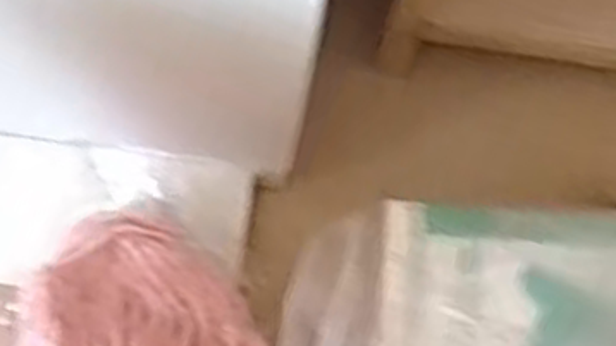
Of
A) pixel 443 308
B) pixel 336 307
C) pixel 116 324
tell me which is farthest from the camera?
pixel 116 324

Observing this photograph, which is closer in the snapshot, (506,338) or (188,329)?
(506,338)

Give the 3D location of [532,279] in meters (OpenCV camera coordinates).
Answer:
(0.087, 0.042, 0.471)

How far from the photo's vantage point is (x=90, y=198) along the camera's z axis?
58.3 cm

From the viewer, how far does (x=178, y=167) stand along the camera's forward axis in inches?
24.00

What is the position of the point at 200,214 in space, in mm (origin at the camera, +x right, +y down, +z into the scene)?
(-55, 21, 612)

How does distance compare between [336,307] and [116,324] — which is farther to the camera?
[116,324]

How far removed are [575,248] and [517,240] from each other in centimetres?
2.7

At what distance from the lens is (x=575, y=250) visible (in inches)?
19.17

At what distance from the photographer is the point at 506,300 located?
0.467m

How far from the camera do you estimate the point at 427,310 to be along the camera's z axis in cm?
46.4

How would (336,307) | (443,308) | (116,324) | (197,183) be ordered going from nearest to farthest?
(336,307) < (443,308) < (116,324) < (197,183)

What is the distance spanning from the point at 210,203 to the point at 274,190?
0.036m

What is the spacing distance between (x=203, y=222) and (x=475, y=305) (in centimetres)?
18.9

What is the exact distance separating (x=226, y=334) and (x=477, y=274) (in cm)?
14.7

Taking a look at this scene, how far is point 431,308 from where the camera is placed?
46.4 centimetres

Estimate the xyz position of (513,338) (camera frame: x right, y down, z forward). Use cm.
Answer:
(7.8, 6.3, 46.1)

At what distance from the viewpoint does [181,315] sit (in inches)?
22.27

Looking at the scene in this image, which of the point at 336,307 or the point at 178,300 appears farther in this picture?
the point at 178,300

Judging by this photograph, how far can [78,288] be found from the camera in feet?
1.813

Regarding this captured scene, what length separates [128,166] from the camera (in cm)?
58.7
